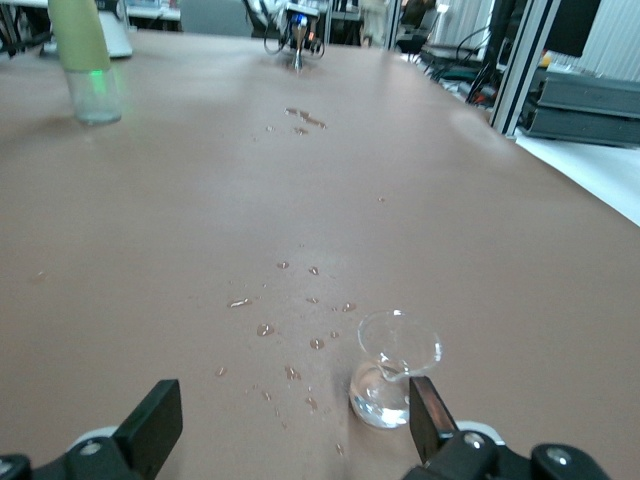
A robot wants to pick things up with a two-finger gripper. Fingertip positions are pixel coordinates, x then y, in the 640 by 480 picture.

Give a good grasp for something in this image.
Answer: [[343, 335], [451, 372]]

